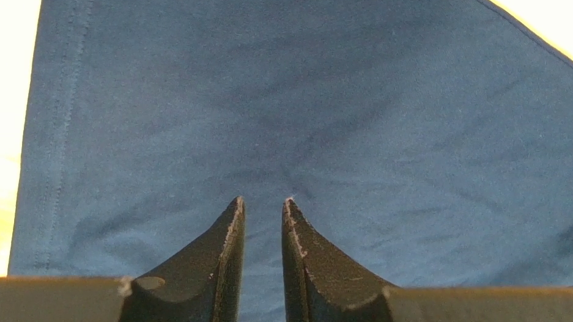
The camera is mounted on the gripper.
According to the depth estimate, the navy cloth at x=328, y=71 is 8.0 inches from the camera.
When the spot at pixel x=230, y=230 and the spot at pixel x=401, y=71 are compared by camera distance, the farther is the spot at pixel x=401, y=71.
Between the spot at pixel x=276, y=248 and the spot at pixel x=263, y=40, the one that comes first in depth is the spot at pixel x=263, y=40.
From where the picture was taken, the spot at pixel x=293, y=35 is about 7.5 inches away.
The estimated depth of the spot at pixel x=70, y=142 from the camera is 7.9 inches.
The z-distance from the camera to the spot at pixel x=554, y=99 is 9.4 inches.
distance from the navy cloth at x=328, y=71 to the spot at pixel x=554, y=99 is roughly 5.5 inches
